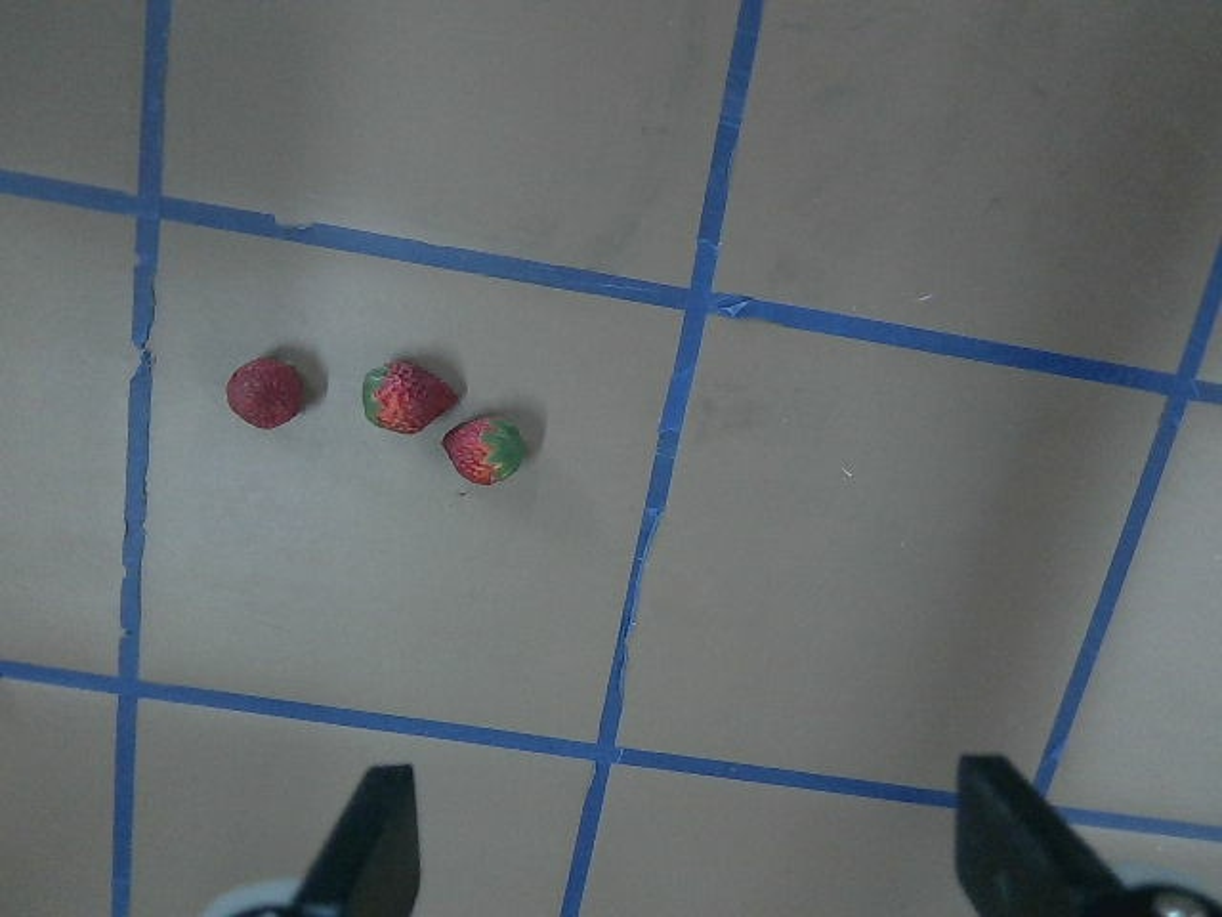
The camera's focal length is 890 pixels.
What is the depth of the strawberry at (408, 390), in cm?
38.0
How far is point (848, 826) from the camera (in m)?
0.481
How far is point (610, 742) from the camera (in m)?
0.461
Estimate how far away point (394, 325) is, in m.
0.399
